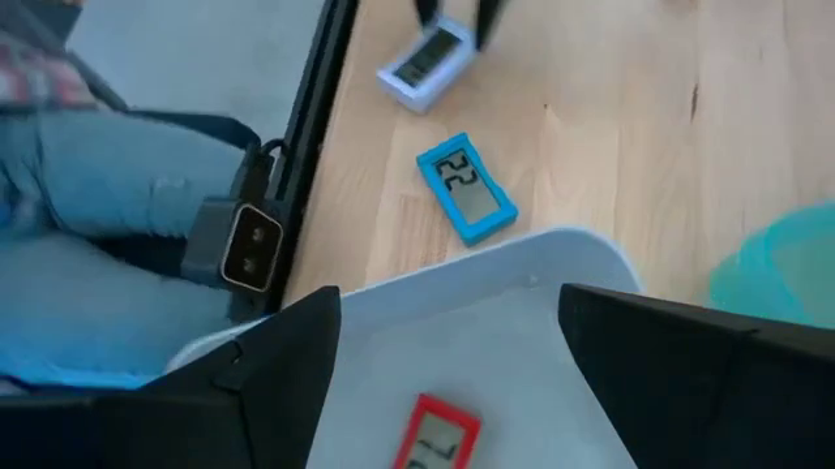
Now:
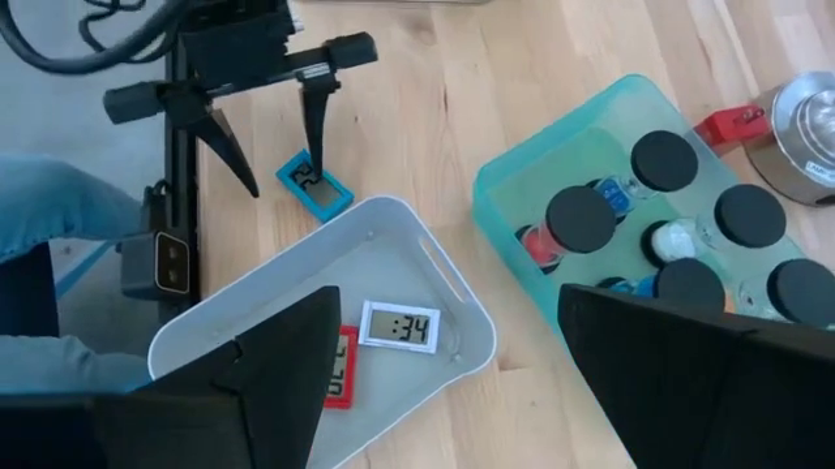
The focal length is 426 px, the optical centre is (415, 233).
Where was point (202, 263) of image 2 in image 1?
[296, 256]
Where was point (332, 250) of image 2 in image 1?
[468, 289]
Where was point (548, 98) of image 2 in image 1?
out of view
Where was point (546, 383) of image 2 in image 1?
out of view
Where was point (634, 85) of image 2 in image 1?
out of view
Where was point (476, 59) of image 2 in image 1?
[763, 42]
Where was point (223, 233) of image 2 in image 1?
[331, 224]
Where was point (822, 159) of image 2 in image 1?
out of view
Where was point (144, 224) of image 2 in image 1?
[234, 189]
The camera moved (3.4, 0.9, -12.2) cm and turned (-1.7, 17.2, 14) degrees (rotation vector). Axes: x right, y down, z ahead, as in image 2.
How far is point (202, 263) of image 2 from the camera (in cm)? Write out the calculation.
In image 1: (296, 256)
Lens distortion: small
Without the rotation = (296, 256) rotated by (1.7, -17.2, -14) degrees = (152, 295)
Parallax in x = 152 - 202 = -50 px
Pixels from centre = 152 - 415 = -263 px
Depth = (focal length · move right - pixels from centre · move ahead) / parallax = (426 · 3.4 - (-263) · (-12.2)) / (-50) = (1448.4 - 3208.6) / (-50) = -1760.2 / (-50) = 35.2 cm
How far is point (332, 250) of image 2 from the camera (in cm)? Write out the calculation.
In image 1: (468, 289)
Lens distortion: small
Without the rotation = (468, 289) rotated by (1.7, -17.2, -14) degrees = (351, 278)
Parallax in y = 278 - 250 = 28 px
Pixels from centre = 278 - 233 = 45 px
Depth = (focal length · move down - pixels from centre · move ahead) / parallax = (426 · 0.9 - 45 · (-12.2)) / 28 = (383.4 - (-549)) / 28 = 932.4 / 28 = 33.3 cm
